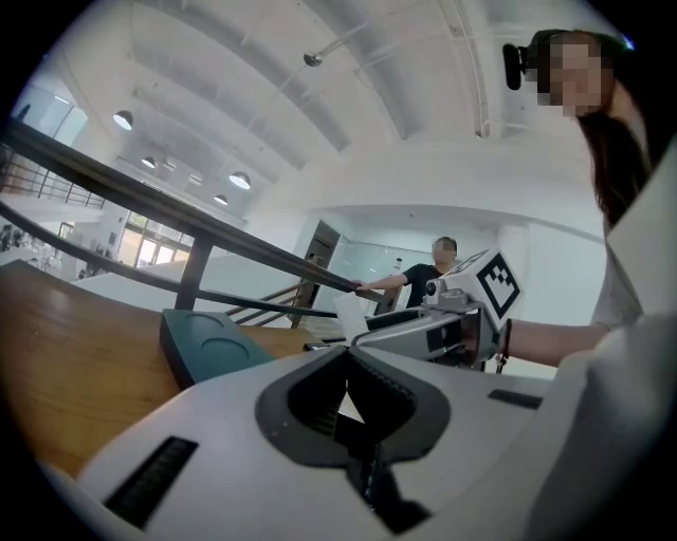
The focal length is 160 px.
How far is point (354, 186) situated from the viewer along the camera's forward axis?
246.5 cm

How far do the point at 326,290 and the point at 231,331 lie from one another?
4015 millimetres

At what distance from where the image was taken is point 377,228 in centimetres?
396.6

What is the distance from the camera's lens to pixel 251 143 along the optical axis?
9.690 ft

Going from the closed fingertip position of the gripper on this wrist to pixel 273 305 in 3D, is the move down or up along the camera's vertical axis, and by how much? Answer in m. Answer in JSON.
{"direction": "down", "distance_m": 0.097}

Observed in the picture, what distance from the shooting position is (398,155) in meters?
2.14

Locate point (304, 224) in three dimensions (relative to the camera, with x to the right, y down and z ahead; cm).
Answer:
(-82.6, -99.6, 337.4)

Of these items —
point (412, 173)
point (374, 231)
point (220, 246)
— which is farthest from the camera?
point (374, 231)

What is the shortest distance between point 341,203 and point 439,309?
2.63 m

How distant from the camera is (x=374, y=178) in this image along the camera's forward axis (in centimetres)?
227.0

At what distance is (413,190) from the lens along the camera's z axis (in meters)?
1.83

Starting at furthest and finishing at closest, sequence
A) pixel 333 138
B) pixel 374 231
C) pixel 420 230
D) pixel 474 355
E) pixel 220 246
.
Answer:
pixel 374 231, pixel 420 230, pixel 333 138, pixel 220 246, pixel 474 355

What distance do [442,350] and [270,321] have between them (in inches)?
98.94

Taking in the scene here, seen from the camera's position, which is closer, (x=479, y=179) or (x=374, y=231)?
(x=479, y=179)

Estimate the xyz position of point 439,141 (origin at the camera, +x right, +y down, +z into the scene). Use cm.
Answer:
(148.1, -195.6, 179.1)

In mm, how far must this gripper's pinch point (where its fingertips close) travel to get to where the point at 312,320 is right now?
3719

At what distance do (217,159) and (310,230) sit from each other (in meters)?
3.69

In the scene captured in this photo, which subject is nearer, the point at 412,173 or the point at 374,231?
the point at 412,173

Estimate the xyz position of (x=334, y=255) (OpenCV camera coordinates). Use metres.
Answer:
(-0.193, -0.407, 4.416)

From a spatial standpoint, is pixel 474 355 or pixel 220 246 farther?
pixel 220 246

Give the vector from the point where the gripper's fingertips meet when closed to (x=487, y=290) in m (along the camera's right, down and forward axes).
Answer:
(0.125, -0.035, 0.006)

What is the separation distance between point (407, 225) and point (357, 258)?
156.9cm

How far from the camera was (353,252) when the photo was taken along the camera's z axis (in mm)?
4424

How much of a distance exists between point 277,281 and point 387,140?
10.433ft

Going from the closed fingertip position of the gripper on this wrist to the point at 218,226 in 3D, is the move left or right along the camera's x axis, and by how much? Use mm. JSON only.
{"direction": "left", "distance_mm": 379}

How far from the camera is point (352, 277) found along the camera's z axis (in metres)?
4.21

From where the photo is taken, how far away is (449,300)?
0.483 ft
